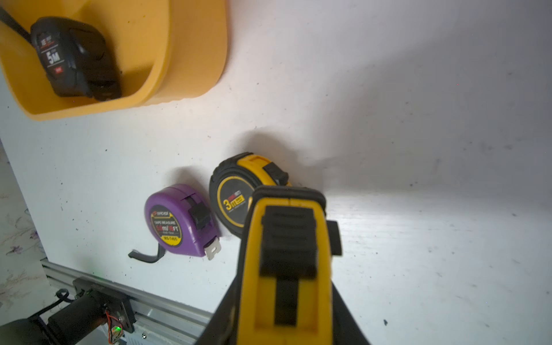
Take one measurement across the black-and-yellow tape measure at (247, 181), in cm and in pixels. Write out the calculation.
Actual size ≈ 5.9 cm
Edges: (216, 215), (269, 159)
Size in pixels = sqrt((269 - 216)^2 + (215 - 159)^2) = 77 px
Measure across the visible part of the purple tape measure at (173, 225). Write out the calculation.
Actual size ≈ 6.5 cm
Edges: (172, 185), (174, 253)
Size in pixels = sqrt((174 - 172)^2 + (253 - 185)^2) = 68 px
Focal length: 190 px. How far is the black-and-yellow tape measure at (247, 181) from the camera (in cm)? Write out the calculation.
Distance = focal length * actual size / size in pixels = 190 * 5.9 / 77 = 14.6 cm
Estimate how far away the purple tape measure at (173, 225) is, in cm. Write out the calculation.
Distance = focal length * actual size / size in pixels = 190 * 6.5 / 68 = 18.2 cm
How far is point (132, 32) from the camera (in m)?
0.19
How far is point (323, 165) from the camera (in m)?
0.15
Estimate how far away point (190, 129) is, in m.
0.19
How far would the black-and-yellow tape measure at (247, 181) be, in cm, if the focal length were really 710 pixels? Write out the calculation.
Distance = focal length * actual size / size in pixels = 710 * 5.9 / 77 = 54.4 cm
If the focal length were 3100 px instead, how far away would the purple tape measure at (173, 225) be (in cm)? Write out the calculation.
Distance = focal length * actual size / size in pixels = 3100 * 6.5 / 68 = 296.3 cm
